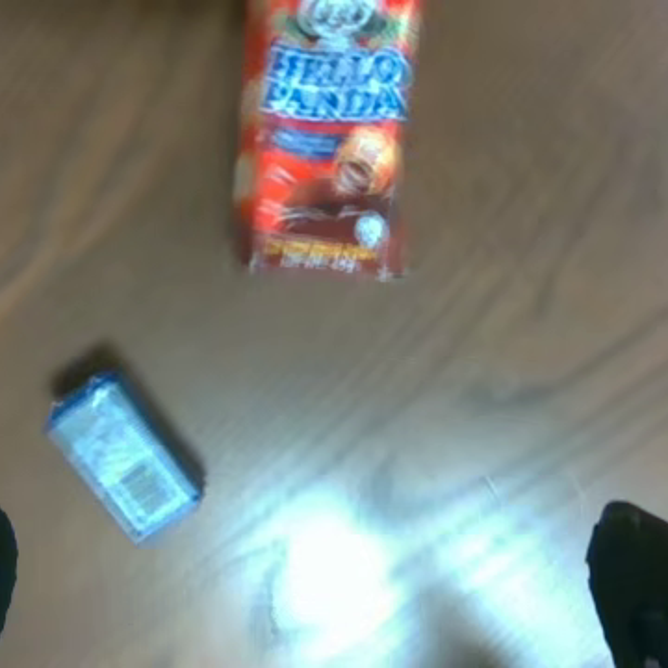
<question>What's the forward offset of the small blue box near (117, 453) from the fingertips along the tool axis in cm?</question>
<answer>16.2 cm</answer>
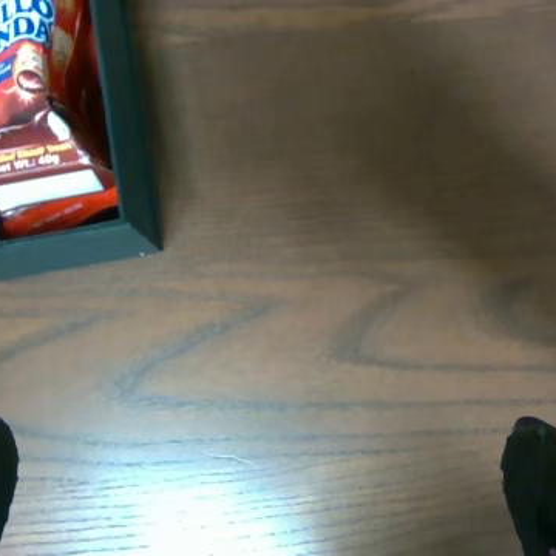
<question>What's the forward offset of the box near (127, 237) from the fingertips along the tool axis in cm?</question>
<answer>17.5 cm</answer>
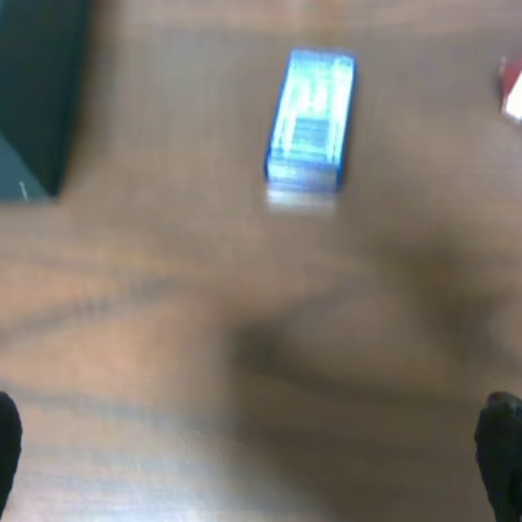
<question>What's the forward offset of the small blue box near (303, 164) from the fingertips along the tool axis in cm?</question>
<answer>16.1 cm</answer>
